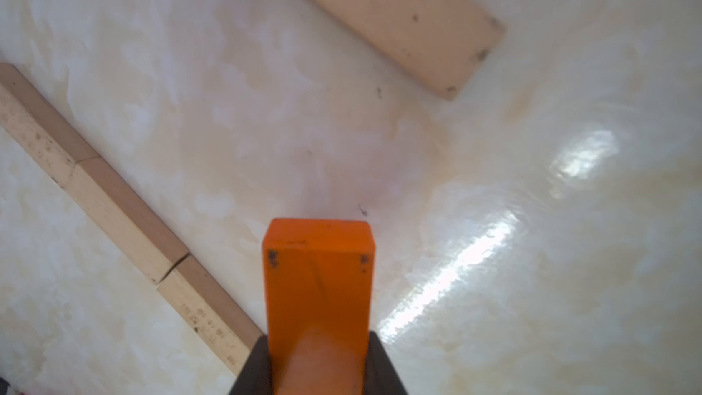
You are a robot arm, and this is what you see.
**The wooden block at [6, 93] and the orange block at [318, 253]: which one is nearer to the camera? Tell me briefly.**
The orange block, by the look of it.

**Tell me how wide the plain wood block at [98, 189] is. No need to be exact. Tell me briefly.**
roughly 3 cm

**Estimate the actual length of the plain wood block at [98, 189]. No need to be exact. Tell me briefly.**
around 7 cm

